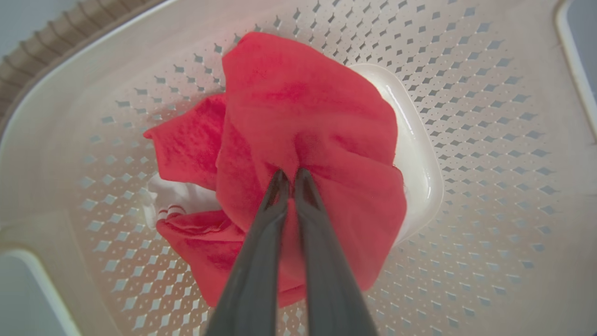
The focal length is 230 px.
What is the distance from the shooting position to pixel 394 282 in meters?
0.201

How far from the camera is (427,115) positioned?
240 millimetres

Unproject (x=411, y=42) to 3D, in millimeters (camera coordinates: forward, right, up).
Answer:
(189, 97, 102)

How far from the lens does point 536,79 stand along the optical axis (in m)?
0.137

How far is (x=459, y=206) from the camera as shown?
0.229 m

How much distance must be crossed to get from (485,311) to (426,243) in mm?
83

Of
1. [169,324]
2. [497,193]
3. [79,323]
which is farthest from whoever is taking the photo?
[497,193]

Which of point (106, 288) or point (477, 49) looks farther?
point (477, 49)

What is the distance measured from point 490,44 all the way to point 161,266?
28.0 centimetres

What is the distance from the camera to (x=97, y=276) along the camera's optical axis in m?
0.121

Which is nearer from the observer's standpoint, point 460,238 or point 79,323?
point 79,323

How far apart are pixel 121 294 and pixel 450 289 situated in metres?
0.226

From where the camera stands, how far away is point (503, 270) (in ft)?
0.520

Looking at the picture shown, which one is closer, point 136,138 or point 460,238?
point 136,138

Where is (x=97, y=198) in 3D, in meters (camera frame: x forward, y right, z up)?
(0.134, -0.120, -0.021)

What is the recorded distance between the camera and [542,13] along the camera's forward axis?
118mm

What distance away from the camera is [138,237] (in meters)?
0.156

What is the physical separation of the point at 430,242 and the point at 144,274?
24.6 centimetres

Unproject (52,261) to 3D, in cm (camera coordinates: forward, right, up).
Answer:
(10.1, -11.5, -4.7)

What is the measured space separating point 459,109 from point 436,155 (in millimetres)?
59

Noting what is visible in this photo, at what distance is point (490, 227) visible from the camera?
0.623ft

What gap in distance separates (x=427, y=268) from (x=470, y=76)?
0.166 meters

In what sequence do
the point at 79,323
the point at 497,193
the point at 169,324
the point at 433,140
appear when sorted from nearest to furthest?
1. the point at 79,323
2. the point at 169,324
3. the point at 497,193
4. the point at 433,140
